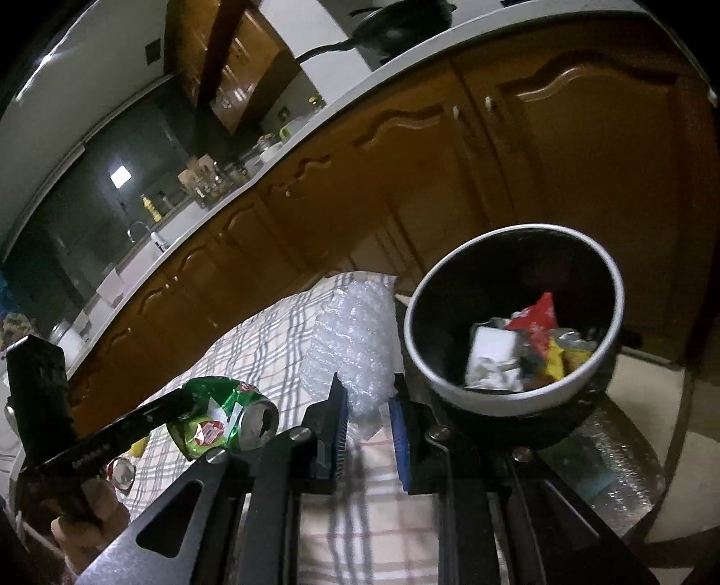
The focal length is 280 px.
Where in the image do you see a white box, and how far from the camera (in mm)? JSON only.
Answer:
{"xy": [491, 356], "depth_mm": 256}

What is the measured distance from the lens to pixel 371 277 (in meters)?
0.475

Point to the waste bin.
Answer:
[612, 288]

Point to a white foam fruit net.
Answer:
(356,342)

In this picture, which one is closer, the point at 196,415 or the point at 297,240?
the point at 196,415

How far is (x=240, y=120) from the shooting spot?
1.458 m

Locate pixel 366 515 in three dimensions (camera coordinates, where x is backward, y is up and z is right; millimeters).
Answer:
(-151, -139, 0)

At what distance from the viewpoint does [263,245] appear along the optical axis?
1.509m

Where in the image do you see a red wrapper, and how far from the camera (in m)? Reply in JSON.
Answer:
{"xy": [538, 315], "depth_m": 0.273}

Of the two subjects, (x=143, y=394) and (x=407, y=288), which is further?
(x=143, y=394)

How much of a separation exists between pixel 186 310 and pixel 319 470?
5.245 ft

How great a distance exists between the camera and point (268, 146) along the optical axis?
143.8 centimetres

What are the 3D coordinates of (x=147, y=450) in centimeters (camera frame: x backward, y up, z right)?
(-38.3, -29.0, -45.3)

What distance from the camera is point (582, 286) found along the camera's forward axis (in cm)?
22.3

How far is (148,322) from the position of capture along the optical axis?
1.194m

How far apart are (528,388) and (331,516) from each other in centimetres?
19.4

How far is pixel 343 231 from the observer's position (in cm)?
110.4

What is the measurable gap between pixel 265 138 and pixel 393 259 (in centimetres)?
123.4

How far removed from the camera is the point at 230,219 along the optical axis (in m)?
1.363

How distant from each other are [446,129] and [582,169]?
27.6 cm

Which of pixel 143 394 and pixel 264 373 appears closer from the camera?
pixel 264 373
